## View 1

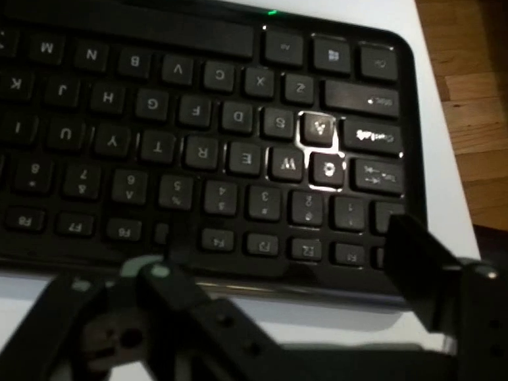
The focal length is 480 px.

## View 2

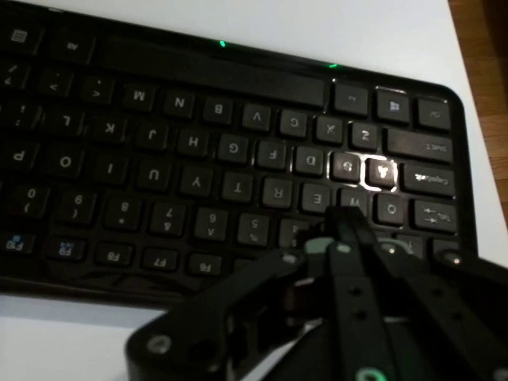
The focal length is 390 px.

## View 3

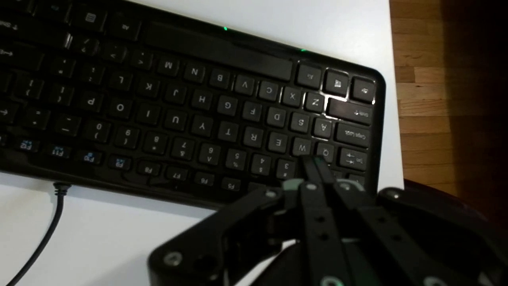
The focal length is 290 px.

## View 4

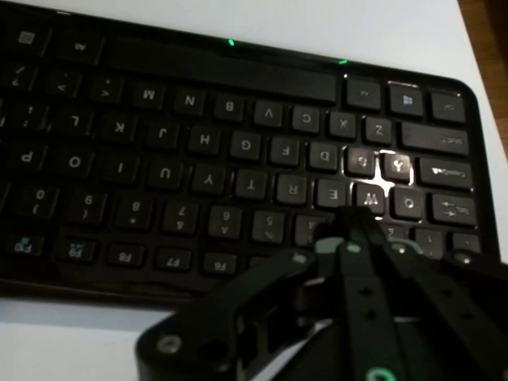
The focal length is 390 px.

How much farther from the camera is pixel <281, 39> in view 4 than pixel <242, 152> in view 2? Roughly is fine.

39mm

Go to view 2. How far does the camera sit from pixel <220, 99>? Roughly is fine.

about 192mm

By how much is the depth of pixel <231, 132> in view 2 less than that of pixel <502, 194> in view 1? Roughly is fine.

945mm

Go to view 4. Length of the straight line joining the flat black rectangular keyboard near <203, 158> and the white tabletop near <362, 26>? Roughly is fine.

about 134mm

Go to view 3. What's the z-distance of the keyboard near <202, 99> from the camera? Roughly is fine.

about 212mm

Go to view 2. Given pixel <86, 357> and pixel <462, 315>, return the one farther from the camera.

pixel <86, 357>

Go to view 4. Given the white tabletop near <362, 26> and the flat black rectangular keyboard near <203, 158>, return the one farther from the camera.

the white tabletop

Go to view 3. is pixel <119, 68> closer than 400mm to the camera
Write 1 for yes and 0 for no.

1

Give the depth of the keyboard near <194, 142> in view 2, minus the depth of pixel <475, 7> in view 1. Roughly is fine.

-1056mm

